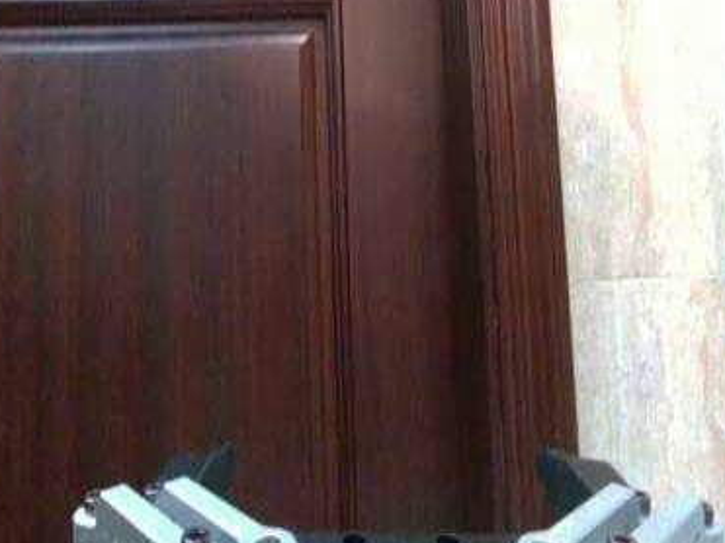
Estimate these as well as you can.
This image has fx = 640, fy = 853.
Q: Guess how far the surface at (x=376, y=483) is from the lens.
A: 25.3in.
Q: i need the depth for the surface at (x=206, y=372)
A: 25.1in.
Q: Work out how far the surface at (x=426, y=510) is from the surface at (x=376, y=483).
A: 2.2in.
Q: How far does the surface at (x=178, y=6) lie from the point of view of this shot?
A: 26.0in.
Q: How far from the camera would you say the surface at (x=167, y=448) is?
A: 24.7in.
